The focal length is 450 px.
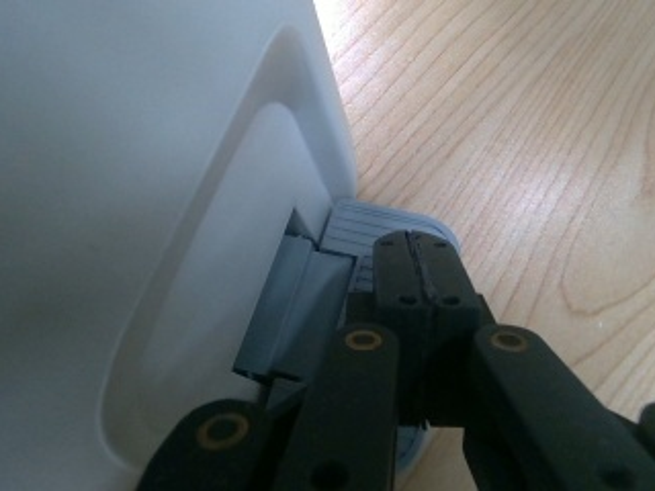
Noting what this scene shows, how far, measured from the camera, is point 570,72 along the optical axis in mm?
144

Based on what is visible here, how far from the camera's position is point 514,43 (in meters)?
0.155

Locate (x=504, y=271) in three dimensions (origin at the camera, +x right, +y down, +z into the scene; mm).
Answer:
(49, 7, 120)

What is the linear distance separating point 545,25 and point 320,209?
120mm

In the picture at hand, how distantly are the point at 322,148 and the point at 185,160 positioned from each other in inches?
2.09

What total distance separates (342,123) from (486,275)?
0.057 meters

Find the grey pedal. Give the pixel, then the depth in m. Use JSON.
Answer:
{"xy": [367, 228], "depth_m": 0.112}

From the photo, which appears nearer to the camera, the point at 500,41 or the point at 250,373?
the point at 250,373

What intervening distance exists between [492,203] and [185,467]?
4.30 inches

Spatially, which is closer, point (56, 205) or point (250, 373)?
point (56, 205)

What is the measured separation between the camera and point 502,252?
0.401 ft

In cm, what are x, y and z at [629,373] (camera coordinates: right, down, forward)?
(7.3, 3.1, 10.1)

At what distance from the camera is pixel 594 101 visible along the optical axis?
0.136 m

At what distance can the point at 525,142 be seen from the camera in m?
0.136

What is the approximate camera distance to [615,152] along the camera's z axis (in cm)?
12.7

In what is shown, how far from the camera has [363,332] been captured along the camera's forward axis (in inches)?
2.79

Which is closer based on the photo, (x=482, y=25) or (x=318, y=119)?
(x=318, y=119)

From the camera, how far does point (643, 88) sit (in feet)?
0.440
